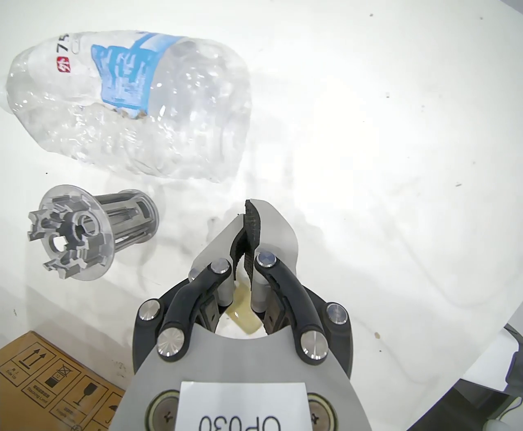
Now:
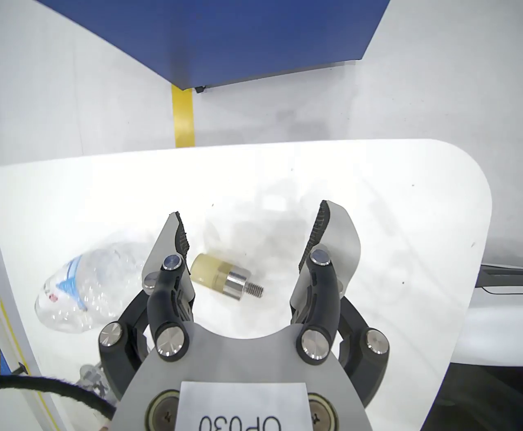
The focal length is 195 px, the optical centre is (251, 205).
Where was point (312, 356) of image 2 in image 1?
on the gripper
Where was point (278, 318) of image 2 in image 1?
[387, 197]
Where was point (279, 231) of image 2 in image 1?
[438, 80]
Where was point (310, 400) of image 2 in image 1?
on the gripper
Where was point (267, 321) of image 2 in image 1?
[369, 198]
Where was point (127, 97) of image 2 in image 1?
out of view
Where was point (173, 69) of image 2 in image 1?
out of view
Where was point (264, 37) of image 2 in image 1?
out of view
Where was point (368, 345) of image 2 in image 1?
on the gripper
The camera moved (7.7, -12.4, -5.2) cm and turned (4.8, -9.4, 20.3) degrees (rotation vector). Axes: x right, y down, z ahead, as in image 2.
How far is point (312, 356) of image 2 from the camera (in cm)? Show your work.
In image 1: it moves with the camera, so can't triangulate
Depth by eye ~ 5.1 cm
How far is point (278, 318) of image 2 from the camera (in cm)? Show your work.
In image 1: (387, 197)
Lens distortion: too large to triangulate
Depth by eye ~ 15.8 cm
